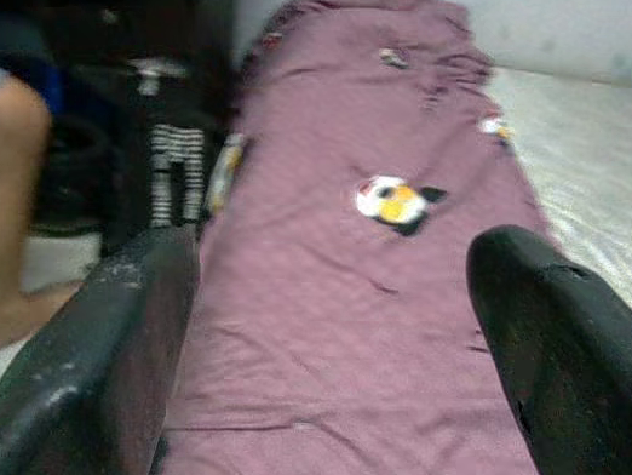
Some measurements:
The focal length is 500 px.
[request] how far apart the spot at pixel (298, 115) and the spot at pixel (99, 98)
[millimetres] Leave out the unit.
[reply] 445
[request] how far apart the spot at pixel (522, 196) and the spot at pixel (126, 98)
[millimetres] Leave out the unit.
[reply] 740
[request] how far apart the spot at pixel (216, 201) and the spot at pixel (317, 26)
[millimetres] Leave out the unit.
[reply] 437
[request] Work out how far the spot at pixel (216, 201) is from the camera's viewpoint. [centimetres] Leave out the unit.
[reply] 89.3
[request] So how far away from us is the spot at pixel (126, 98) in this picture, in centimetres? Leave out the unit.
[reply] 94.6
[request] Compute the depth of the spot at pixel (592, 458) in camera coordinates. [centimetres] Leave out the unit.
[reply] 6.4
